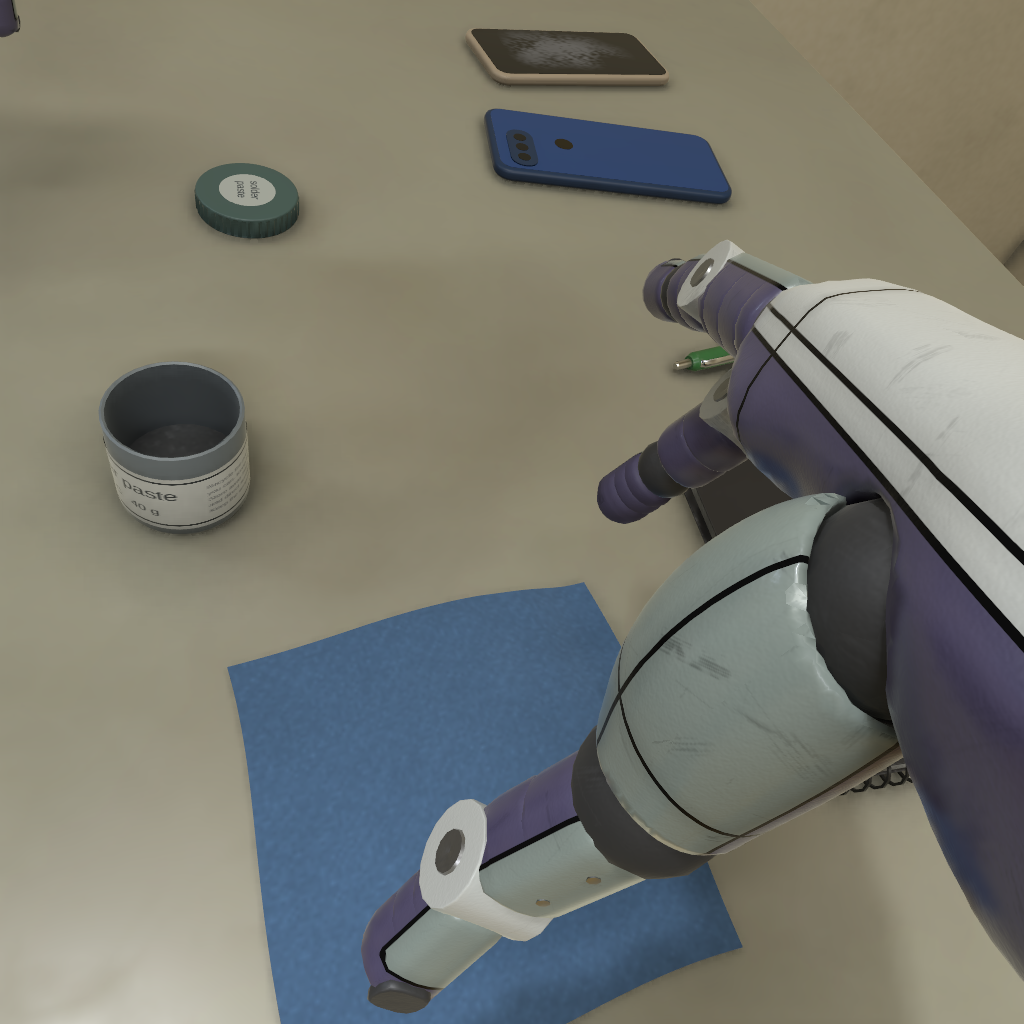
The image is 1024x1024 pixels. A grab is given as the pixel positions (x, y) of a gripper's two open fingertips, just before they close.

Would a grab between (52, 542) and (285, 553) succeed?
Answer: No

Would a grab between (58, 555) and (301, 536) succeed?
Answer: No

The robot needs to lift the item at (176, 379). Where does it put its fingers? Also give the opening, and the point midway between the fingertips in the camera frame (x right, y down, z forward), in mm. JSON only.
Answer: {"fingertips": [[79, 477], [276, 453]], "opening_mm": 70, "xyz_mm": [-125, -18, 318]}

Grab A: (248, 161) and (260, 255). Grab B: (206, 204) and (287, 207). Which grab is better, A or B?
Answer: A

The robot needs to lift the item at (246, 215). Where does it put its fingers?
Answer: [[173, 202], [318, 209]]

